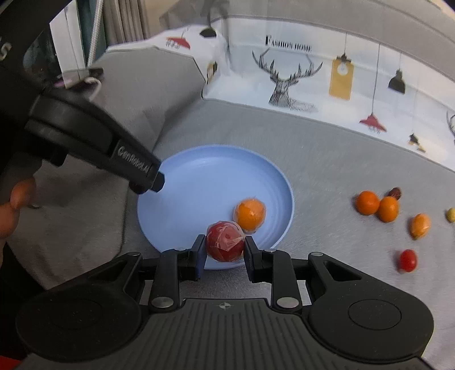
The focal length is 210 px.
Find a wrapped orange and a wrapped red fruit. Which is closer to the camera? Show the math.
Wrapped orange: at (250, 214), depth ≈ 23.3 cm
Wrapped red fruit: at (225, 241), depth ≈ 12.7 cm
Comparison: 12.7 < 23.3
Closer: wrapped red fruit
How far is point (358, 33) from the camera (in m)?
0.353
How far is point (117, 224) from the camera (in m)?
0.241
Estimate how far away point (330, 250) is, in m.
0.229
